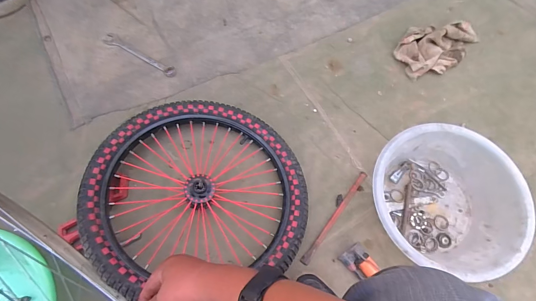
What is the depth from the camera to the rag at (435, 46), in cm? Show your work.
Edges: (393, 56), (478, 39)
Actual size across the line of sight ≈ 26.0 cm
Size in pixels = √((478 − 393)² + (56 − 39)²) = 87 px
Focal length ≈ 300 px
Depth = focal length × actual size ÷ size in pixels = 300 × 26.0 ÷ 87 = 89.7 cm
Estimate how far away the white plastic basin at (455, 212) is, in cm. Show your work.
Edges: (374, 202), (534, 203)
Actual size across the line of sight ≈ 37.8 cm
Size in pixels = √((534 − 374)² + (203 − 202)²) = 160 px
Depth = focal length × actual size ÷ size in pixels = 300 × 37.8 ÷ 160 = 70.9 cm
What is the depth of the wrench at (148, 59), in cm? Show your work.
Edges: (105, 36), (176, 73)
Actual size across the line of sight ≈ 23.1 cm
Size in pixels = √((176 − 105)² + (73 − 36)²) = 80 px
Depth = focal length × actual size ÷ size in pixels = 300 × 23.1 ÷ 80 = 86.6 cm
